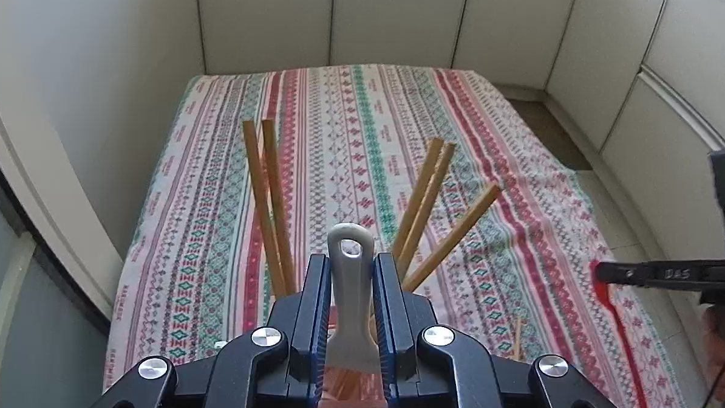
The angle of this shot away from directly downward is 43 degrees.
